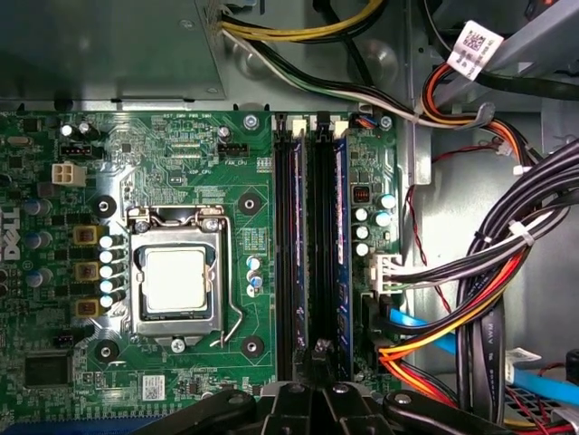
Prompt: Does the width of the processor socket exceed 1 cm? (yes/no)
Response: Yes.

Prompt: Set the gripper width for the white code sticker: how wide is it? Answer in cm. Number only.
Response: 1.3

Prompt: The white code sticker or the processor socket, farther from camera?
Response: processor socket

